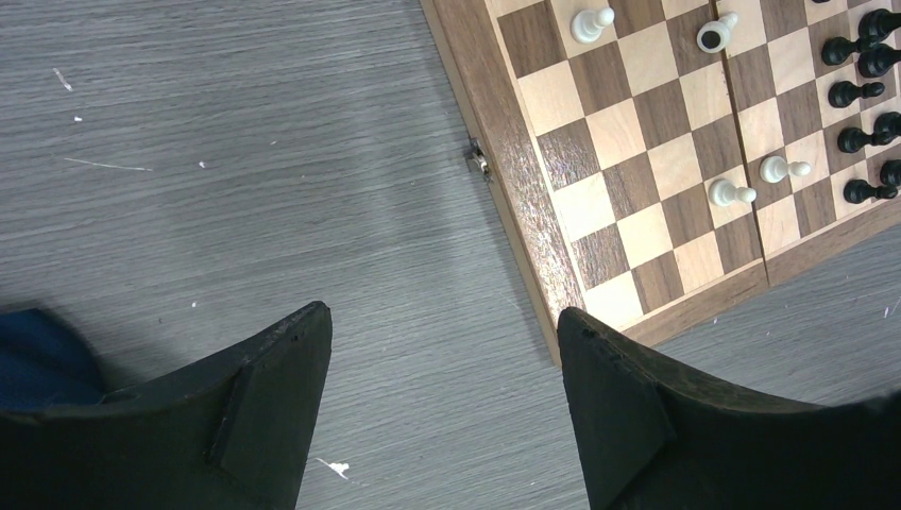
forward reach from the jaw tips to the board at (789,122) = 15.5 cm
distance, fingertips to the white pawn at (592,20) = 17.9 cm
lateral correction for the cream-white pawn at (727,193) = right
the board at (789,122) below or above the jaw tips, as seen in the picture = above
